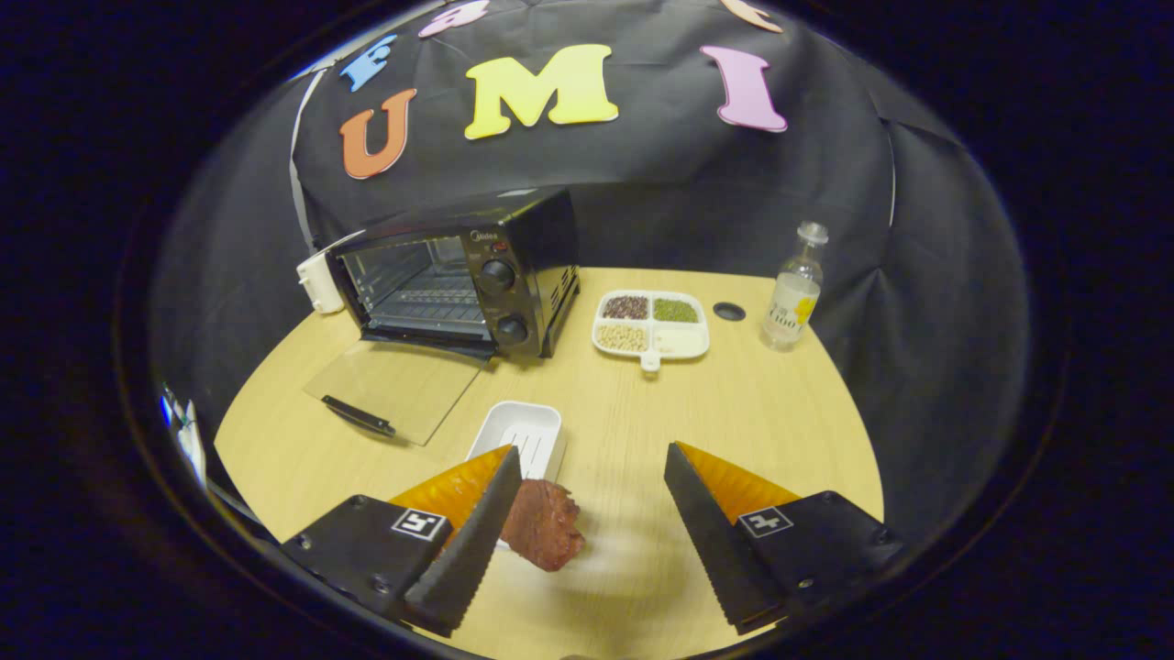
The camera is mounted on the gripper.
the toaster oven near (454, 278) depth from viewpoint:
49.3 cm
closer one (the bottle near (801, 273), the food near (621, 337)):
the bottle
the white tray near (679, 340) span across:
16.1 cm
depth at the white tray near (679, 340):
38.0 cm
